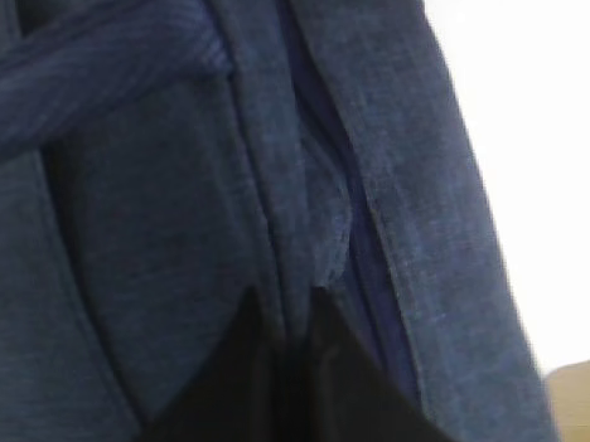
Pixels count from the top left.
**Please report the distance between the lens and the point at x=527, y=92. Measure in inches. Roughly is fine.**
19

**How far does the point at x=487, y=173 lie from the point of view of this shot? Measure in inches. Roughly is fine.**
18

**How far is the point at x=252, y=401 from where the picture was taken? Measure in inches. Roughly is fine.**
3

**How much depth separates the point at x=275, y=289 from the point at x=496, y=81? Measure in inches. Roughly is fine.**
14

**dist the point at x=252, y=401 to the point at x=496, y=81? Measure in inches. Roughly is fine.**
17

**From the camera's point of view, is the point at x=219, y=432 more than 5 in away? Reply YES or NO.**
NO

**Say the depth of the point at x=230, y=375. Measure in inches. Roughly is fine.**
3

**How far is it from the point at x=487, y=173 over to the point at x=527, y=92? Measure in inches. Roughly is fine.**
3

